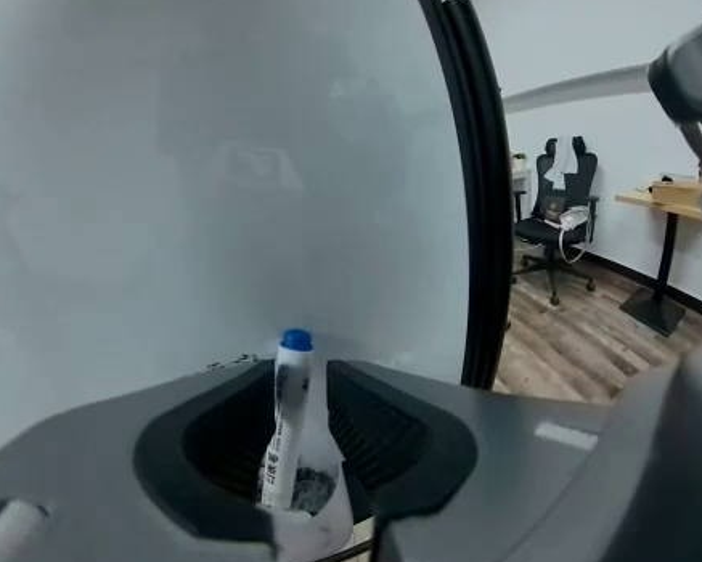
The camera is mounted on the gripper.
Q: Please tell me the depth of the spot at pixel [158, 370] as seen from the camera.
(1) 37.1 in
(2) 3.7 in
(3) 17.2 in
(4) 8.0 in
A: 2
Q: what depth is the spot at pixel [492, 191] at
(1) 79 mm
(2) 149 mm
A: 2
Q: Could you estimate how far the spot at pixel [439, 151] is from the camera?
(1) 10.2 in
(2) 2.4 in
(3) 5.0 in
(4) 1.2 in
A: 3
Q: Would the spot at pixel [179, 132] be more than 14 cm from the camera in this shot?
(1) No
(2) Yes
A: 1
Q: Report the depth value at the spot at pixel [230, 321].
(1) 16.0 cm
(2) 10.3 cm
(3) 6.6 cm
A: 2
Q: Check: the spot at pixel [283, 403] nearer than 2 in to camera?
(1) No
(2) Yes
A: 1
